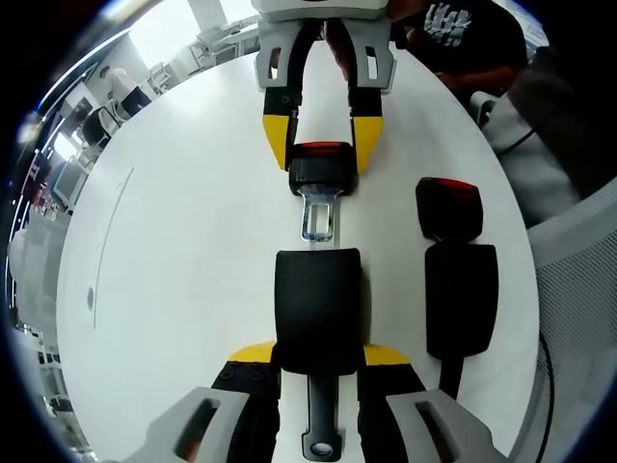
The estimated depth of the surface at (300, 76) from the camera is 11.4 centimeters.
Measured from the camera, the surface at (211, 160) is 19.6 centimeters away.
Straight-line distance, the surface at (398, 282) to the surface at (300, 76): 16.7 centimeters.
The 3D distance between the surface at (322, 312) and the surface at (236, 166) comes to 16.5 centimeters.
